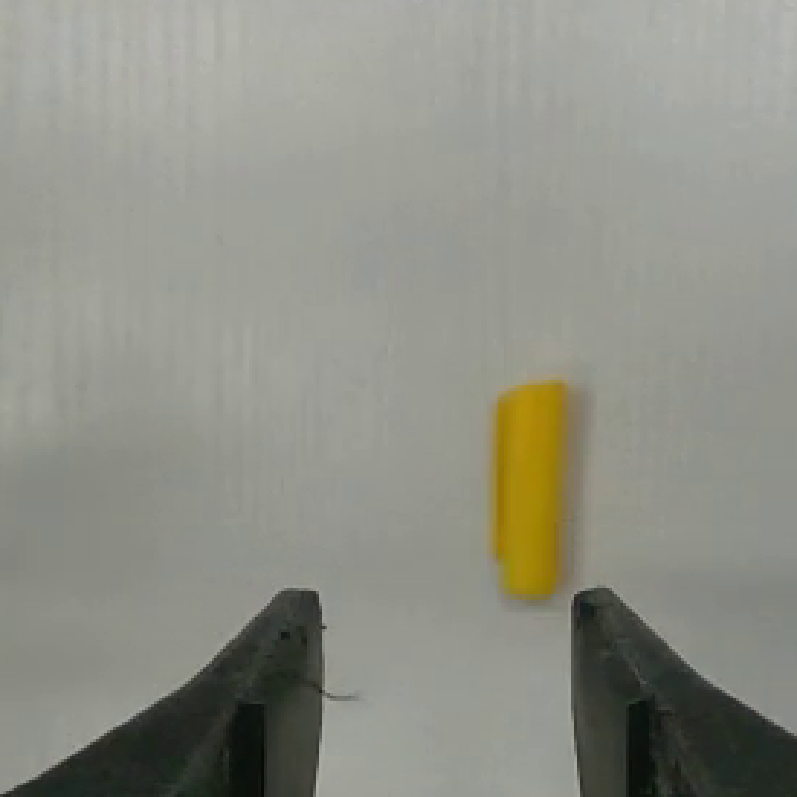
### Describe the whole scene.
A small yellow object that looks like a pen cap with a clip lies on a plain, light grey surface. Two dark gripper fingers reach in from the bottom of the view, with a thin dark strand by the left one. Nothing else is on the surface.

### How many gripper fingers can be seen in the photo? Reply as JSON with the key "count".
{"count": 2}

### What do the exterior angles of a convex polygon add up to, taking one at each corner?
They always add up to 360 degrees.

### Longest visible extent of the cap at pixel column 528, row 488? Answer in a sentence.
The length of the cap at pixel column 528, row 488 is about 4.1 cm.

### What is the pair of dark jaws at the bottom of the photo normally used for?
They are used to grip objects so they can be picked up and moved.

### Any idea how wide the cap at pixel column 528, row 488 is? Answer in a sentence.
A grasp on the cap at pixel column 528, row 488 requires a jaw opening of about 1.5 cm.

